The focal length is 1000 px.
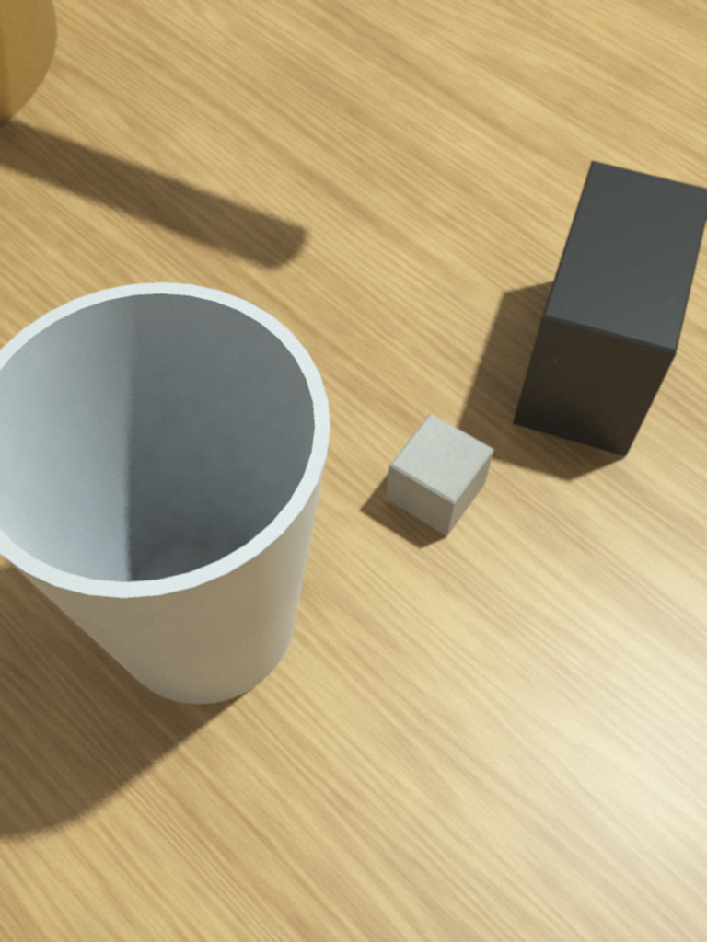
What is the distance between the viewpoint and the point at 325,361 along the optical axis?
33.8cm

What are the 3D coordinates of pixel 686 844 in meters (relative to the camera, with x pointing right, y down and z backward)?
(0.087, 0.098, -0.261)

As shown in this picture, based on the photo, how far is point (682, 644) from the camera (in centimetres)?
28.9

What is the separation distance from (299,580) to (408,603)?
0.205 ft

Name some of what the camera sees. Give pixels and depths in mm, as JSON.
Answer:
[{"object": "cup", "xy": [165, 479], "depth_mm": 273}]

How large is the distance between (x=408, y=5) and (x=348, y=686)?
30.4cm

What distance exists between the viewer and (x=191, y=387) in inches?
9.60

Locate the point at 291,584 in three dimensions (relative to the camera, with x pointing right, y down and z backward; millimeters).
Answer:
(-14, 26, -230)

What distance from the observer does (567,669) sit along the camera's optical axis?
0.285 meters

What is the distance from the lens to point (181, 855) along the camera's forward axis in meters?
0.259

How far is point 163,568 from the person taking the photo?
0.295 metres

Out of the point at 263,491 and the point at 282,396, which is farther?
the point at 263,491

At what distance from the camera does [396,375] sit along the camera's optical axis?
0.335 meters

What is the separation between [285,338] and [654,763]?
0.156 m

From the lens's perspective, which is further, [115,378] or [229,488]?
[229,488]

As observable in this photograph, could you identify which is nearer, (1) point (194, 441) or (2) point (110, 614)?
(2) point (110, 614)

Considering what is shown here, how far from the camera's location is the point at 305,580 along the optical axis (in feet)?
0.976
